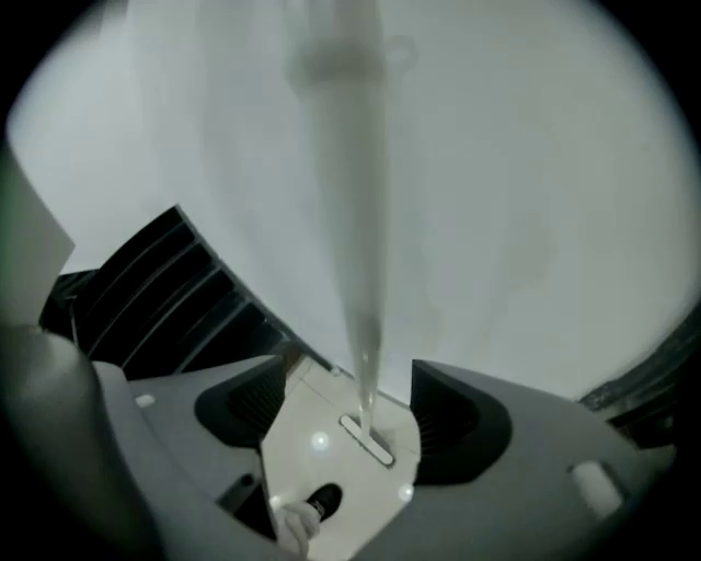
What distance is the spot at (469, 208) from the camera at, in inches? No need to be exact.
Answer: 3 in
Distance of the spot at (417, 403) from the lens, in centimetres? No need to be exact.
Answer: 7 cm
